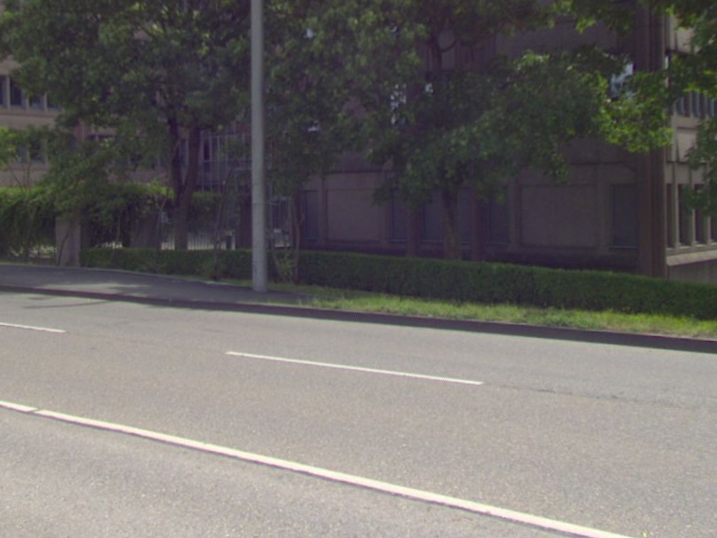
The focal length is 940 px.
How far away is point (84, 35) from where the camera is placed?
21638 mm

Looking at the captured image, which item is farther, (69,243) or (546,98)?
(69,243)

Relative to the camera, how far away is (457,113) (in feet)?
62.8

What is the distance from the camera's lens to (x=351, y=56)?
16659 millimetres

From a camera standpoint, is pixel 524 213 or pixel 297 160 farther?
pixel 524 213

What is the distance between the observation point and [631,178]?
26195 millimetres

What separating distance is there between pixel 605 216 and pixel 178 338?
17.7 metres

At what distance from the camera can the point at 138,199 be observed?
91.4 ft

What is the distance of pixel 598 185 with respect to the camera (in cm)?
2681

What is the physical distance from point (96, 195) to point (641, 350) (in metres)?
17.7

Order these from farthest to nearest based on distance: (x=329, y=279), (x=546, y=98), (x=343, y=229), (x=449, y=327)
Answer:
(x=343, y=229) > (x=329, y=279) > (x=546, y=98) > (x=449, y=327)

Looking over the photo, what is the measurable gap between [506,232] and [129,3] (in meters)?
12.8

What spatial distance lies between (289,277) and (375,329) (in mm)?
8741

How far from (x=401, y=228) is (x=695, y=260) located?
29.0 ft

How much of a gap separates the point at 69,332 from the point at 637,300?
10.2 meters

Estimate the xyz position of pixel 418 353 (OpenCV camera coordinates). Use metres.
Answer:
(0.64, 0.89, 10.53)

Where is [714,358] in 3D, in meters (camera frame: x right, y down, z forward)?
(3.63, 0.87, 10.24)

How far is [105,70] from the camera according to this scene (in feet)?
66.1

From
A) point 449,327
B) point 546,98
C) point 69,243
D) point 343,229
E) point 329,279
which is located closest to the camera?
point 449,327

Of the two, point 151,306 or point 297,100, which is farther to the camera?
point 297,100

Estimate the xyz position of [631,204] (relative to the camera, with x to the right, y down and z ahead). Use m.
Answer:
(7.34, -1.75, 26.42)

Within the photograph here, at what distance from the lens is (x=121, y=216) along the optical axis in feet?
89.8

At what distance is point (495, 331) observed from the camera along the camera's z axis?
39.6ft
